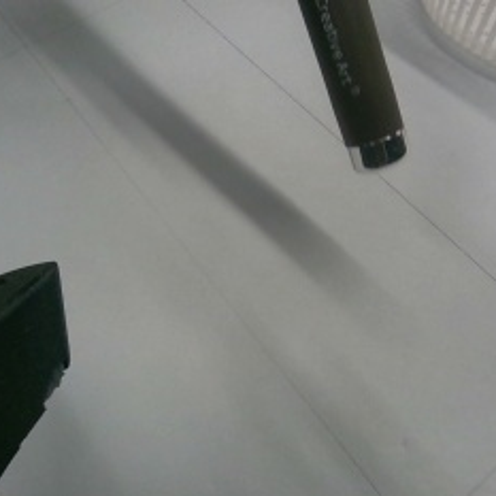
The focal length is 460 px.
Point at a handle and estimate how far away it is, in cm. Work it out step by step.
Pixel: (339, 24)
Endpoints: (329, 88), (385, 69)
Apparent size = sqrt((385 - 329)**2 + (88 - 69)**2) = 59 px
Physical size ~ 1.7 cm
Depth = focal length * physical size / apparent size = 460 * 1.7 / 59 = 13.3 cm
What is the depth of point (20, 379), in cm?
7.4
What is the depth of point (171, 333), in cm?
18.5
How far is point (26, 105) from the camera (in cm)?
24.3
